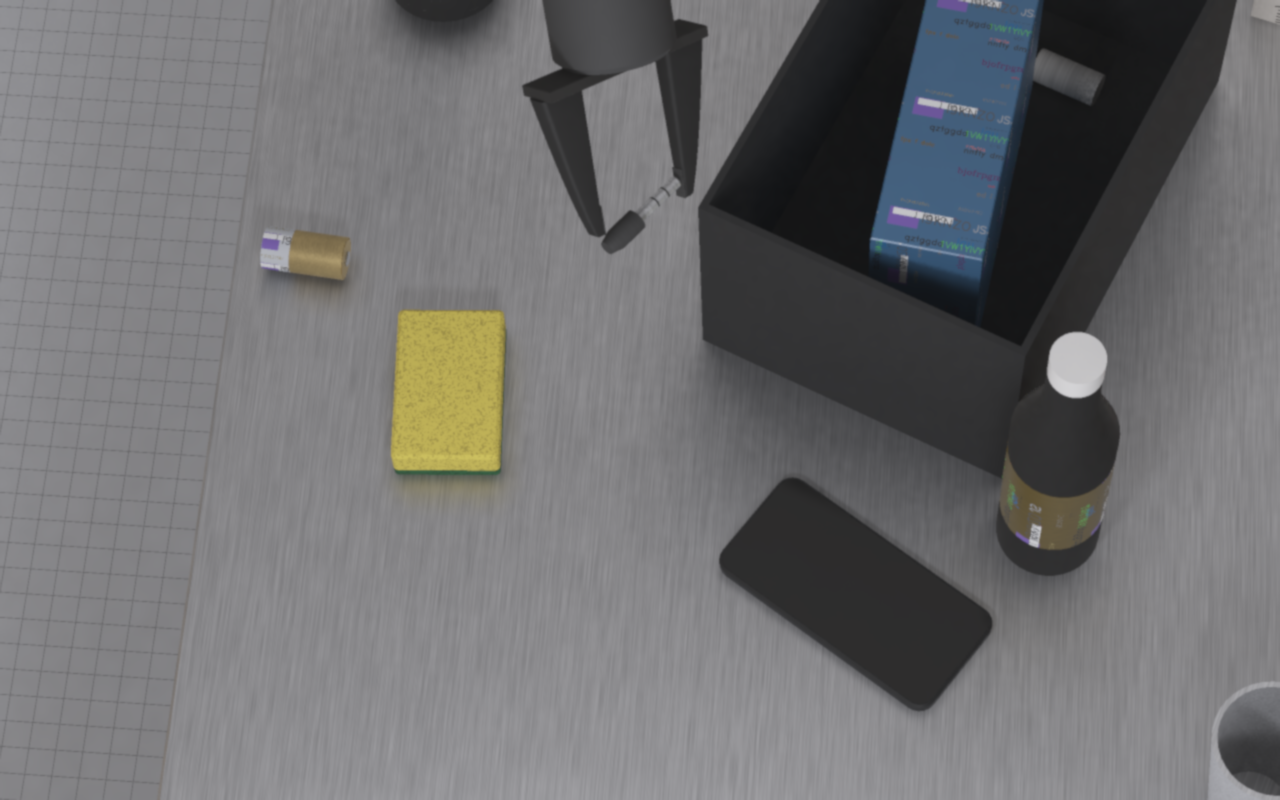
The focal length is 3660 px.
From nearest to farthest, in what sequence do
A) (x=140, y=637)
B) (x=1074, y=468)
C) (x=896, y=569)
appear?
(x=1074, y=468) → (x=896, y=569) → (x=140, y=637)

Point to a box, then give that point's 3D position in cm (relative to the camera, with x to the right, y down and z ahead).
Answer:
(955, 152), at (17.6, -13.8, 204.0)

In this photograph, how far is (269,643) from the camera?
2.11 metres

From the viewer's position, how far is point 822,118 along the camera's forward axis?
2201mm

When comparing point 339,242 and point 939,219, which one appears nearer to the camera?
point 939,219

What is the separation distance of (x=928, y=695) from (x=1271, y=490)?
24.0 cm

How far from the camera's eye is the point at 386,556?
213.1 cm

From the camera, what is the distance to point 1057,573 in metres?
2.11

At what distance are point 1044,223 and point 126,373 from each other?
1088mm

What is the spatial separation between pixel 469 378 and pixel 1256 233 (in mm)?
481

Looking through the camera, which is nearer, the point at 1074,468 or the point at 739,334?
the point at 1074,468

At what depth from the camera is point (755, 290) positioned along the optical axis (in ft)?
6.84

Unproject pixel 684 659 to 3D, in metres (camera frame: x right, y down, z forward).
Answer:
(0.025, 0.149, 2.099)

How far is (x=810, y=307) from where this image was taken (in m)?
2.07

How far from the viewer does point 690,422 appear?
85.06 inches

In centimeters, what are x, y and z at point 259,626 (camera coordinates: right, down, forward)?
(-22.0, 13.1, 211.5)

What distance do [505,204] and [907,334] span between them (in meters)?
0.31

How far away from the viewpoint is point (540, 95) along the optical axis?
1.73 metres

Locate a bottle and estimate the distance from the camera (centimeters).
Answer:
(1059, 462), 197.8 centimeters
